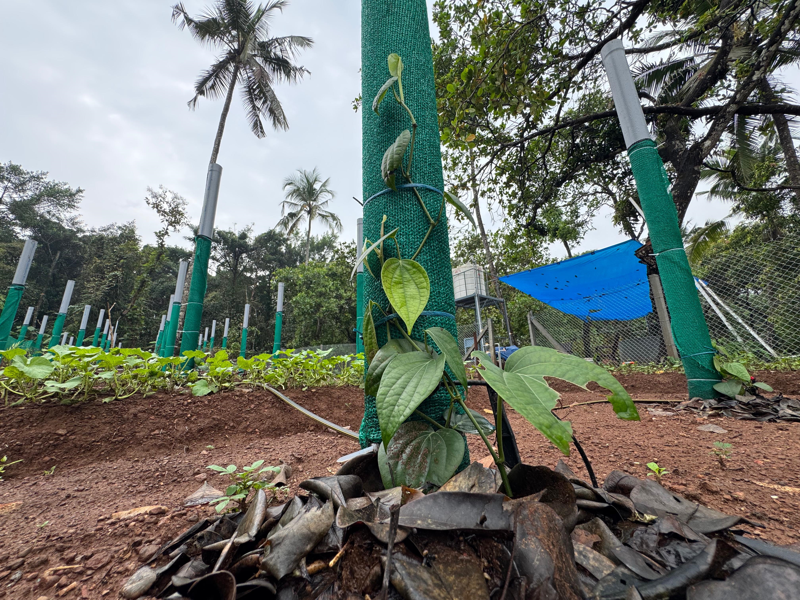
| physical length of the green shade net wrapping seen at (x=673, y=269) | 1.3 metres |
